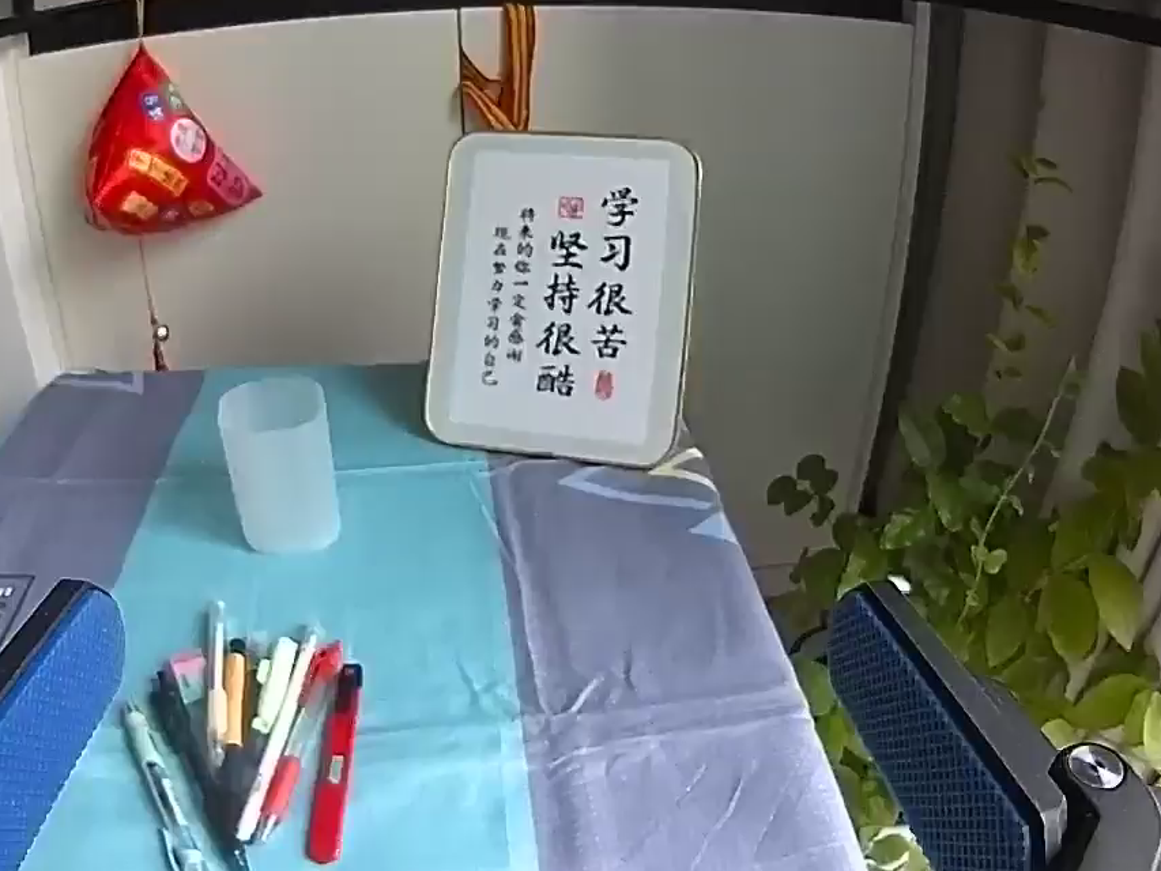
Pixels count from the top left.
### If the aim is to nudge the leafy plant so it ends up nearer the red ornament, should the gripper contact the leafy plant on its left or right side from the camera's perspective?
right

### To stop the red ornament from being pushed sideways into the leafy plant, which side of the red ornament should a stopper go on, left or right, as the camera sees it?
right

